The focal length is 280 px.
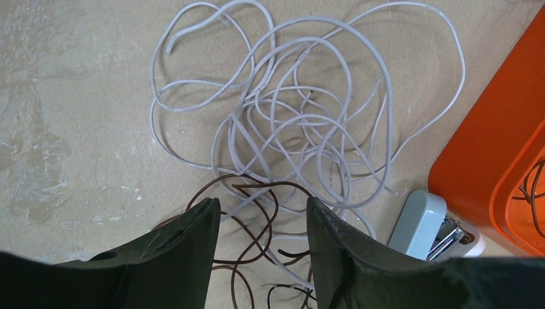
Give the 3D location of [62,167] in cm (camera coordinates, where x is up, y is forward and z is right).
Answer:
(-0.7, 16.9, -13.3)

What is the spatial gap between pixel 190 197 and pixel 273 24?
0.121 meters

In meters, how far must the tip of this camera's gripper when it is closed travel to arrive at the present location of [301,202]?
0.051

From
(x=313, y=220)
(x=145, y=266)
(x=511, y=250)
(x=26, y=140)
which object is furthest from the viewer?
(x=511, y=250)

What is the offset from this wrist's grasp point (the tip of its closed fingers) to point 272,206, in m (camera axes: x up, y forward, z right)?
(-0.009, 0.041, 0.005)

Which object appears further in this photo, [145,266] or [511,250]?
[511,250]

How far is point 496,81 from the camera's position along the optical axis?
18.8cm

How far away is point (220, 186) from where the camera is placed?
0.600 ft

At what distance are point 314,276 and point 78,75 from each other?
0.566 ft

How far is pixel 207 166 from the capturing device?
17.9 centimetres

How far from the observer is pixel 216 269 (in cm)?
19.2

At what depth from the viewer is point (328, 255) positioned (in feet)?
0.294

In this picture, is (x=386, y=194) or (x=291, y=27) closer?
(x=291, y=27)

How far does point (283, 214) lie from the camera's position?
192mm

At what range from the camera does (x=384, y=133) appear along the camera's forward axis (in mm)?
191

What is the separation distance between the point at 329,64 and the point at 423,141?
0.087 meters

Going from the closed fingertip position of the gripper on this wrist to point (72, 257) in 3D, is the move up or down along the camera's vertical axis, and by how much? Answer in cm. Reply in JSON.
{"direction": "down", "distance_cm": 4.1}

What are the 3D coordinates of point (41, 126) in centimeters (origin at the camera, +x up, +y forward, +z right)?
(1.8, 16.4, -14.1)

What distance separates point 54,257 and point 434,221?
24.9cm

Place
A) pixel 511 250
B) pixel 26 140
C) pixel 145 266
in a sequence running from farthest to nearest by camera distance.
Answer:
pixel 511 250 > pixel 26 140 > pixel 145 266

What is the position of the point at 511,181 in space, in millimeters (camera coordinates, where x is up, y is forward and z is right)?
(-13, 145, 124)

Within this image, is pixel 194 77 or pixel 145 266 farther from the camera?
pixel 194 77

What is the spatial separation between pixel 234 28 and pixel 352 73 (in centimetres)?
8.0

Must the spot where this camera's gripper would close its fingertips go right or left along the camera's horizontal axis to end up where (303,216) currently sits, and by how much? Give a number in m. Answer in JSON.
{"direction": "right", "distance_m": 0.027}

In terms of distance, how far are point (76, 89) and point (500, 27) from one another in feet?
0.913

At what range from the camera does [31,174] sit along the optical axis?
168 mm

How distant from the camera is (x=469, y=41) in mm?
187
